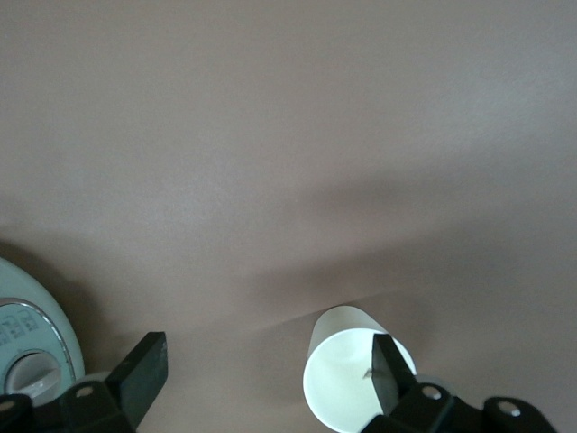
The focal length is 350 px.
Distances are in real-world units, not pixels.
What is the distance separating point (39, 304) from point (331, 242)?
242 millimetres

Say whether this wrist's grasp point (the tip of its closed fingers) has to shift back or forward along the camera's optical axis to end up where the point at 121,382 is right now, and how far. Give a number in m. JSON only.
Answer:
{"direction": "back", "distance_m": 0.050}

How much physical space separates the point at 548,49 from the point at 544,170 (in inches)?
4.10

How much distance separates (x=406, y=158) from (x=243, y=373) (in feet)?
0.801

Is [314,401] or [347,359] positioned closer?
[314,401]

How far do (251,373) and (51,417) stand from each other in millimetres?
239

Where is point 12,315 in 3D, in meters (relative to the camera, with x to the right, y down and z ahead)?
(-0.199, 0.067, 0.246)

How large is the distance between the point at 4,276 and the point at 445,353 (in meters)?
0.379

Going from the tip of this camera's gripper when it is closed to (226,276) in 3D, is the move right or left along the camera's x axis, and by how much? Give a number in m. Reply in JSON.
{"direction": "left", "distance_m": 0.048}

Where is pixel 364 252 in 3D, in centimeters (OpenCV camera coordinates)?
(6.6, 2.8, 31.3)

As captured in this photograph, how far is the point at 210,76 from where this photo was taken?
0.999 feet

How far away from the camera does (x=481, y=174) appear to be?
0.307 metres

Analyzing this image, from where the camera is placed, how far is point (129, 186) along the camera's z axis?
1.024 ft

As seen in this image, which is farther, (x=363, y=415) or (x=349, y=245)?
(x=349, y=245)

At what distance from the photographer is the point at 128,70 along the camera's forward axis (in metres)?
0.305

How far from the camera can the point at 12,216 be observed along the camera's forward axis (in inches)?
12.41

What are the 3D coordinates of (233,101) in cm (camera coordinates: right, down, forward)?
(-5.0, -10.4, 30.6)

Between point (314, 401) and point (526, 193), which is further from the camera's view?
point (526, 193)

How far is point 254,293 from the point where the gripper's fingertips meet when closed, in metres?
0.155

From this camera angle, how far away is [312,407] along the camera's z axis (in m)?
0.239

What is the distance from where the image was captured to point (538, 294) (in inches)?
12.34

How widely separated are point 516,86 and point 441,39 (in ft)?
0.253

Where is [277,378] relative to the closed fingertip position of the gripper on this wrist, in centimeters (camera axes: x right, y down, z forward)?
(-0.3, 8.4, 15.8)

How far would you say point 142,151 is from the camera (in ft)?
1.017

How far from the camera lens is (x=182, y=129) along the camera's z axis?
30.8 centimetres
